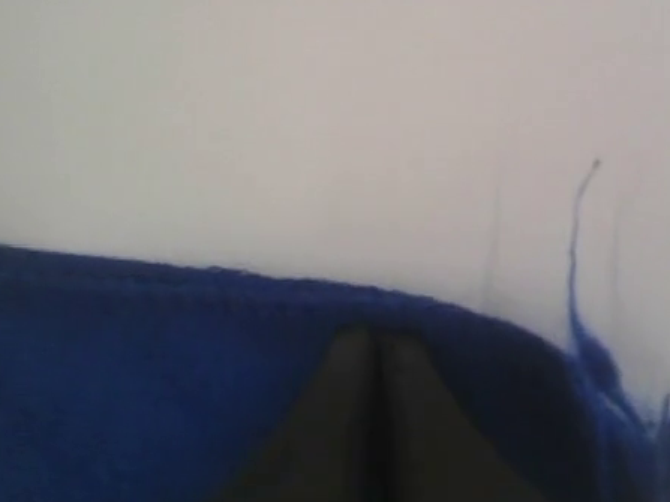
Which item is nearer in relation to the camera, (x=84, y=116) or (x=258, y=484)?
(x=258, y=484)

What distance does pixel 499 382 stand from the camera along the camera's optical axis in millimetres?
124

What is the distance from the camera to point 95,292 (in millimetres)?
138

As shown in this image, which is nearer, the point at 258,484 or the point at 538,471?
the point at 258,484

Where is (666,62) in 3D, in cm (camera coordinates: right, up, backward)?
(6.0, 3.4, -13.0)

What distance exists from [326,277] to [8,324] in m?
0.06

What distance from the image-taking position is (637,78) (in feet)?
0.43

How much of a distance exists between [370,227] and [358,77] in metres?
0.03

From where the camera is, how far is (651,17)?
0.433ft

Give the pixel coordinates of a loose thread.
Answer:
(573, 271)

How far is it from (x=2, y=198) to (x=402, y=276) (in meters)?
0.08

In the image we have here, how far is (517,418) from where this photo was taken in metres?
0.12

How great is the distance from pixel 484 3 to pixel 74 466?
0.366ft

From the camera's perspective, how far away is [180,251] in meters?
0.14

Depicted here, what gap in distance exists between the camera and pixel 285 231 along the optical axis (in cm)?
13.7

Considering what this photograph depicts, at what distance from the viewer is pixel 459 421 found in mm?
89

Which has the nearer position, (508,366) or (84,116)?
(508,366)

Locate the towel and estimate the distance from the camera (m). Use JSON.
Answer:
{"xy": [78, 403], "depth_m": 0.135}

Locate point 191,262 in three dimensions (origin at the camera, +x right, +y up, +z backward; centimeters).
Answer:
(-2.7, -0.2, -13.9)
